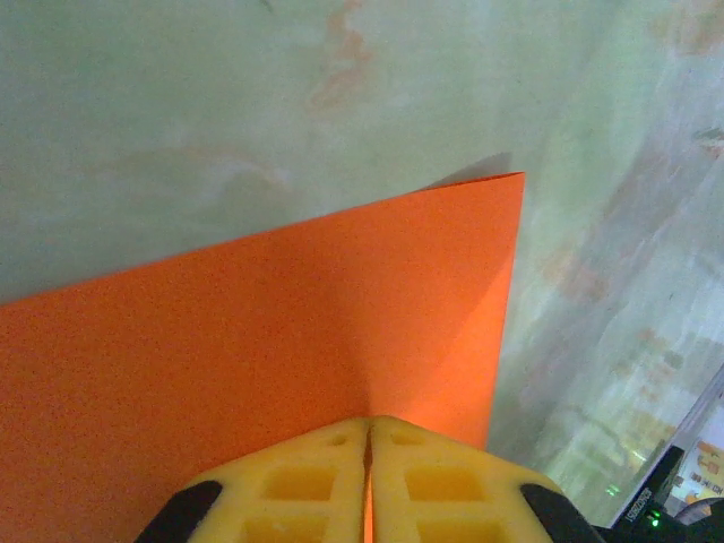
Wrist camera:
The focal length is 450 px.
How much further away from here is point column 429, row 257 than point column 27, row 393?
1.6 inches
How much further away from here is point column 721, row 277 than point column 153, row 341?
10.3 inches
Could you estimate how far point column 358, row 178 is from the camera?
2.8 inches
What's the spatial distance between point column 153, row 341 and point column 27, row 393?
0.6 inches
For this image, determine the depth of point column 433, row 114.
3.1 inches
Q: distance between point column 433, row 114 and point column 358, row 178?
0.8 inches
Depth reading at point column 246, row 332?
2.6 inches
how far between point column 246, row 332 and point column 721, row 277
14.7 inches
